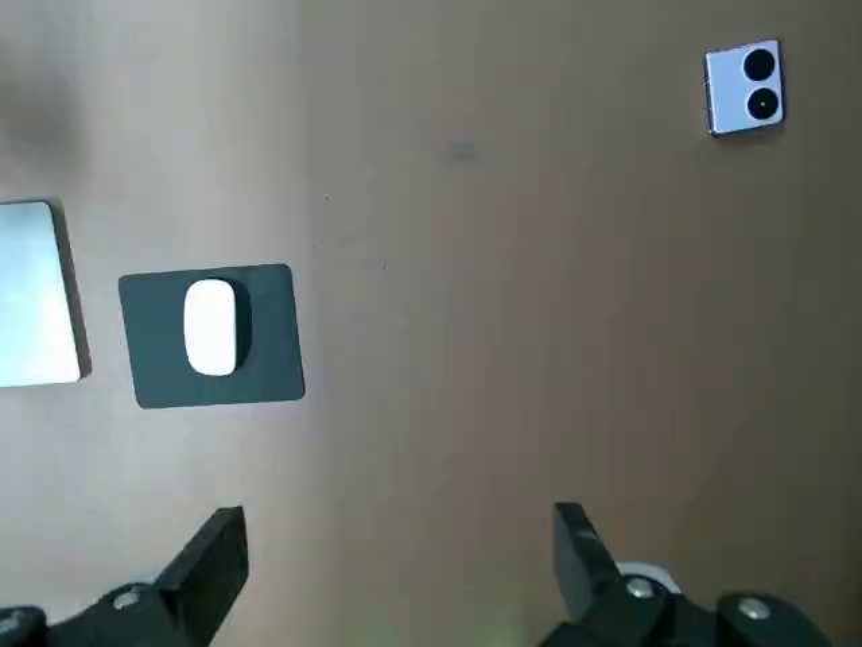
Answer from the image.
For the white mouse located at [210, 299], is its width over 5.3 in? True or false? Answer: False
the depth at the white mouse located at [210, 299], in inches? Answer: 23.4 in
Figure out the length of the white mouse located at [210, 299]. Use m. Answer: 0.111 m
